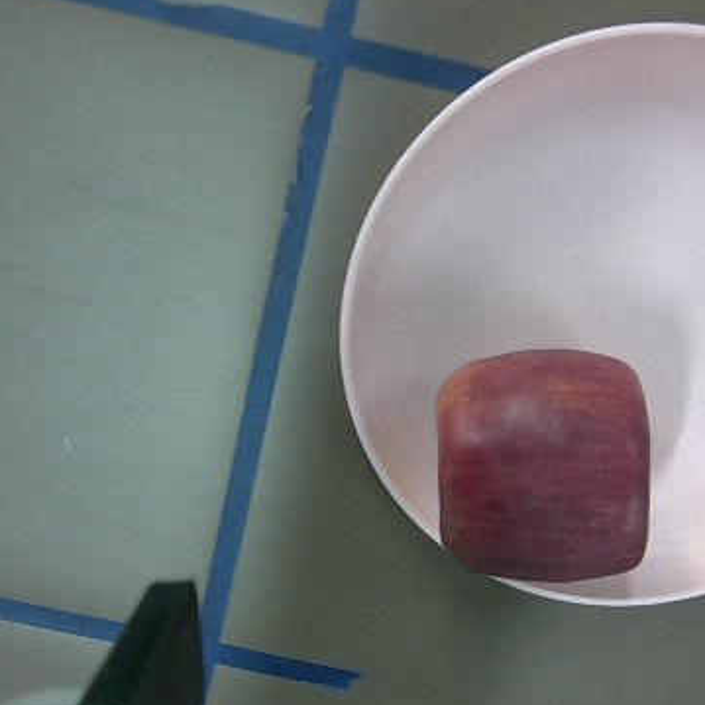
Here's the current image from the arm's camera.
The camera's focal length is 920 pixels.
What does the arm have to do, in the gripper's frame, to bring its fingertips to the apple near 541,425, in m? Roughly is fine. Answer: right 0.02, up 0.00 and forward 0.11
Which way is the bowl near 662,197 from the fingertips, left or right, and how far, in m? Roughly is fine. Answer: right 0.07
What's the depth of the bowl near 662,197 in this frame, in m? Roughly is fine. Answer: 0.31
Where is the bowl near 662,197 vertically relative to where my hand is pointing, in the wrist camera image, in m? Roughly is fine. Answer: up 0.07
